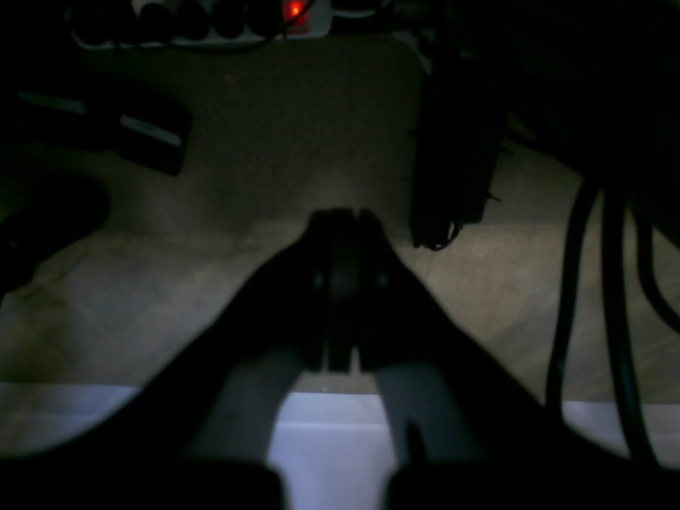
Is the camera more than 0.2 m away from the spot at (266,154)? -> yes
Measure the spot at (74,312) to the spot at (46,314), straight line. Give it in m. -> 0.070 m
Guess how far the spot at (316,144) is from the lens. Give it in m. -> 0.531 m
How much further from the camera does the spot at (387,212) appear to be than the spot at (210,32)? Give it in m. -> 0.283 m
Which is at a greater distance from the camera, the spot at (74,312) or the spot at (312,87)? -> the spot at (74,312)
